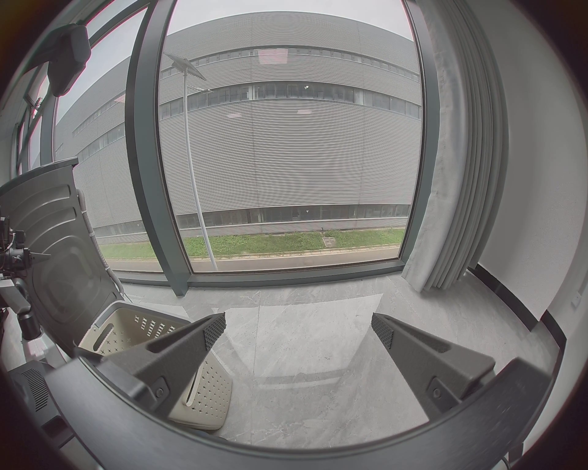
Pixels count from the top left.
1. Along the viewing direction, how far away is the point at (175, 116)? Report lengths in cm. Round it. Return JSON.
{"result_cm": 53}
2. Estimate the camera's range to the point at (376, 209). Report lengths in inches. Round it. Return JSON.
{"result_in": 33}
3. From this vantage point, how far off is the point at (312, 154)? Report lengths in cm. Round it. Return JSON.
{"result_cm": 70}
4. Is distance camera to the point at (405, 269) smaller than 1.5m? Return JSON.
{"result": true}
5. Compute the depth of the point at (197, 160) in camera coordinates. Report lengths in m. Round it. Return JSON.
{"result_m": 0.65}
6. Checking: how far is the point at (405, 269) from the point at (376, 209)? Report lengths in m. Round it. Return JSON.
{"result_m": 0.41}
